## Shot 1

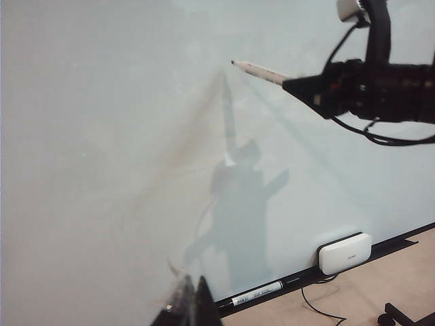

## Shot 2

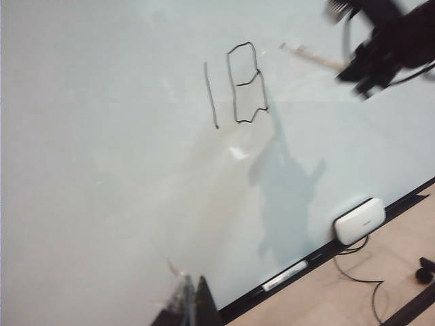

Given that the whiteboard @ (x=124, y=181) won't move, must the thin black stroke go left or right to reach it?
Left.

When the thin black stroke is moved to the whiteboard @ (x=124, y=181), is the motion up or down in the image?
Down.

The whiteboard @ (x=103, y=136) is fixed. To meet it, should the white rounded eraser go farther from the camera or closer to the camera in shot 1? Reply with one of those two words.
Closer.

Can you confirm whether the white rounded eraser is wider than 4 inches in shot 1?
No.

